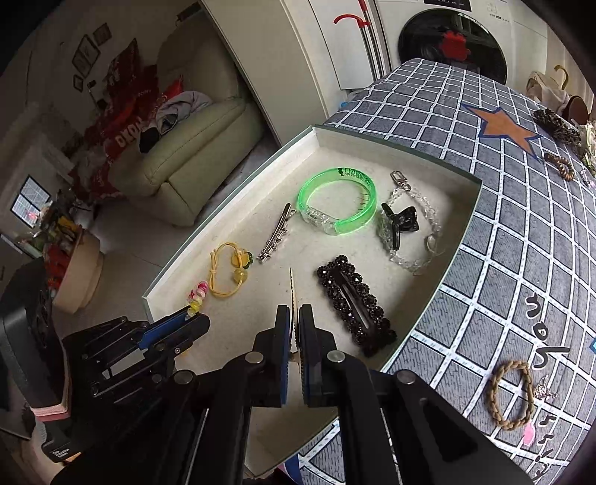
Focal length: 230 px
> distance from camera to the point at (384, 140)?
19.9 cm
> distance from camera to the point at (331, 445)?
12.2 cm
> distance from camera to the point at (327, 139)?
25.6 cm
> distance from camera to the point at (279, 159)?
25.2 cm
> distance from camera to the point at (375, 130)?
26.7 cm
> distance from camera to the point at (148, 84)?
124.0 cm
